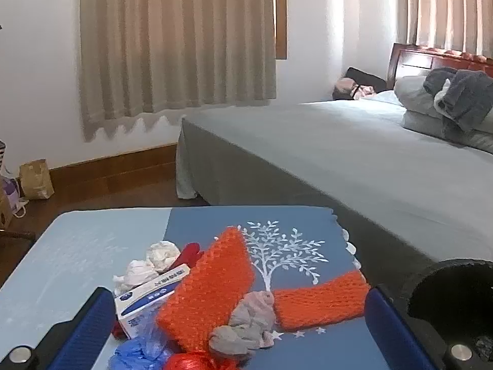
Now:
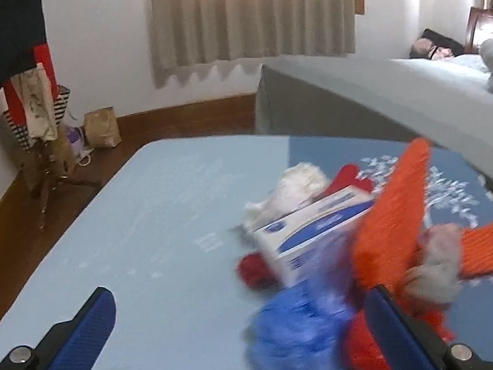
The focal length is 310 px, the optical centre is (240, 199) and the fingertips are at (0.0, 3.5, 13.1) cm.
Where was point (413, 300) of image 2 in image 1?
[214, 351]
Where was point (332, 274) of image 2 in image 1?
[156, 331]
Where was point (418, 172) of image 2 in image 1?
[229, 254]
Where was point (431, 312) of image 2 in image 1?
[226, 360]
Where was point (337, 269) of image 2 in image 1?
[158, 328]
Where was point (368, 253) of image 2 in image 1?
[164, 320]
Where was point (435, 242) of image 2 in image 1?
[241, 307]
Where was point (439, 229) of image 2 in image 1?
[251, 295]
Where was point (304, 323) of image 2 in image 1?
[135, 363]
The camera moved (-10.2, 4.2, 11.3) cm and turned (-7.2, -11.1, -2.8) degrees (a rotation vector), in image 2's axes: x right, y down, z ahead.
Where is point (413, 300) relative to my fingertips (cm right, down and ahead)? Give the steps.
In image 1: (214, 351)
Lens distortion: too large to triangulate
Depth by eye: about 18.9 cm
Right of the camera: about 12.5 cm
Down from the camera: about 7.2 cm
Offset = (right, down, depth) - fingertips = (12.5, 7.2, 18.9) - (0.0, 3.5, 13.1) = (12.5, 3.7, 5.8) cm
Between the fingers? no
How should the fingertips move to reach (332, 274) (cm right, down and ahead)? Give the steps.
In image 1: (156, 331)
Lens distortion: too large to triangulate
Depth by eye: about 21.4 cm
Right of the camera: about 6.8 cm
Down from the camera: about 5.4 cm
Offset = (right, down, depth) - fingertips = (6.8, 5.4, 21.4) - (0.0, 3.5, 13.1) = (6.8, 1.9, 8.3) cm
Between the fingers? no
